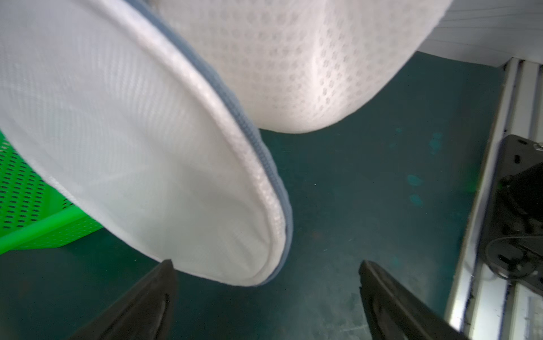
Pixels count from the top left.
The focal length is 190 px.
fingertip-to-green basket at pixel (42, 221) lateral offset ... left by 22.2 cm
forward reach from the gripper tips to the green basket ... 8.1 cm
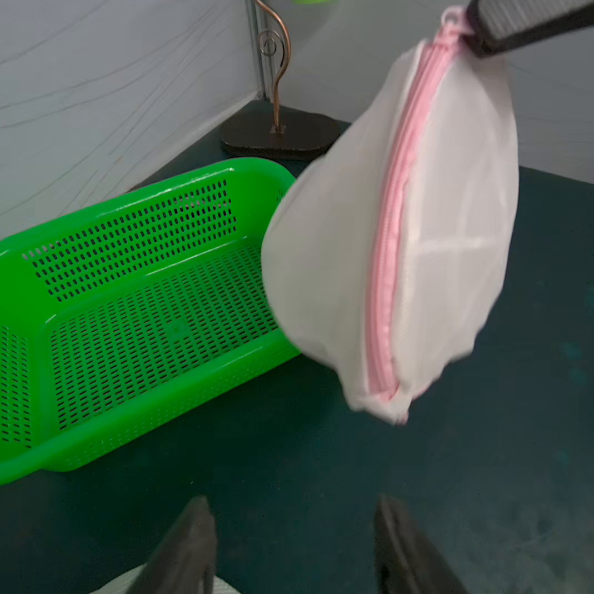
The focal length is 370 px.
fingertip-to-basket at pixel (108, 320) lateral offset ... left by 22.2 cm
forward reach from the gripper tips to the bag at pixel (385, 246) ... 5.5 cm
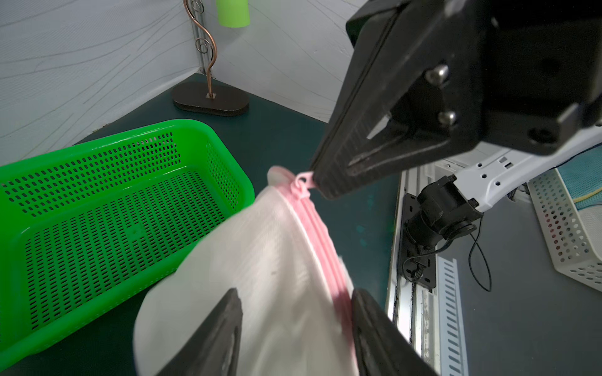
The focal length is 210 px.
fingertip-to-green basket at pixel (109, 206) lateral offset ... left by 34.3 cm
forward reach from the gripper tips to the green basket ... 26.2 cm
